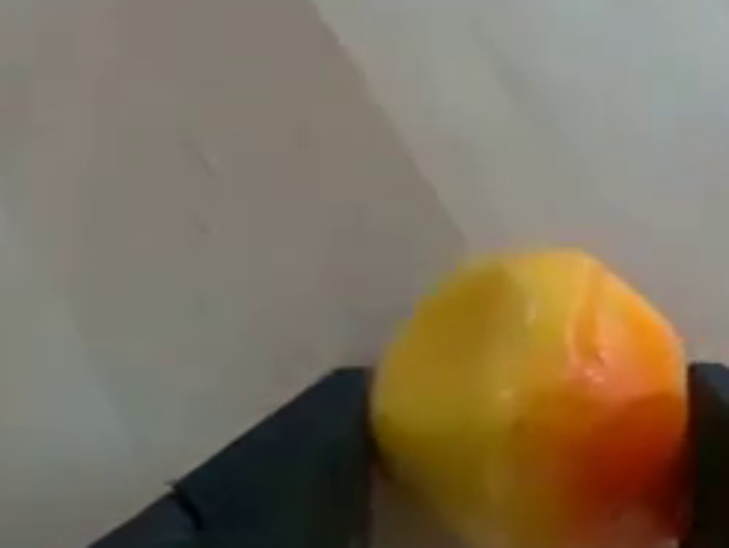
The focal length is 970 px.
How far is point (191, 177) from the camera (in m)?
0.115
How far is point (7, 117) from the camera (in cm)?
11.6
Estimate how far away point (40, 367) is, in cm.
11.1
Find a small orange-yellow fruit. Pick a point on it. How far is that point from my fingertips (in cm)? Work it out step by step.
Where the fingertips would meet: at (547, 418), depth ≈ 10.9 cm
Small orange-yellow fruit: at (531, 376), depth ≈ 8.5 cm
Forward = object depth - fingertip depth = 8.5 - 10.9 = -2.4 cm
Right of the fingertips ≈ -0.4 cm
Down from the fingertips ≈ -0.8 cm
Straight-line distance = √(forward² + right² + down²) = √((-2.4)² + (-0.4)² + (-0.8)²) = 2.6 cm
